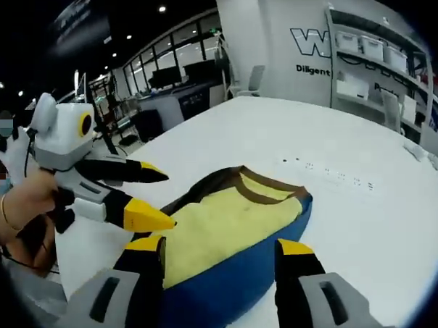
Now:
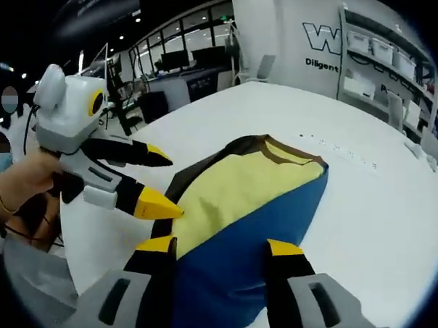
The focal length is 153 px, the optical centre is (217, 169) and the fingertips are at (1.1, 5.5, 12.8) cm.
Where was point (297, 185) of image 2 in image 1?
[271, 232]
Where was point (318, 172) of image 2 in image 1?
[296, 214]
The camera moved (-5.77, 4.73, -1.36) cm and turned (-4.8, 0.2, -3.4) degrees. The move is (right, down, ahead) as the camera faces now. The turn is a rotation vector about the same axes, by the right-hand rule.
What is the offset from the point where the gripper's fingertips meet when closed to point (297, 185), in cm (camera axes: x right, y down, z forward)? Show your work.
Same point in image 1: (271, 232)
Lens distortion: too large to triangulate
Estimated depth ≈ 18.3 cm
Right of the camera ≈ 10.7 cm
Down from the camera ≈ 2.2 cm
From the fingertips = (right, down, depth) - fingertips = (10.7, 2.2, 18.3) - (1.1, 5.5, 12.8) = (9.6, -3.3, 5.5) cm
Would closing now pinch that exact spot? no
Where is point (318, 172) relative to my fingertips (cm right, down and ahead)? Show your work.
Same point in image 1: (296, 214)
Lens distortion: too large to triangulate
Estimated depth ≈ 20.3 cm
Right of the camera ≈ 16.0 cm
Down from the camera ≈ 0.5 cm
From the fingertips = (right, down, depth) - fingertips = (16.0, 0.5, 20.3) - (1.1, 5.5, 12.8) = (14.9, -5.0, 7.5) cm
Would closing now pinch that exact spot? no
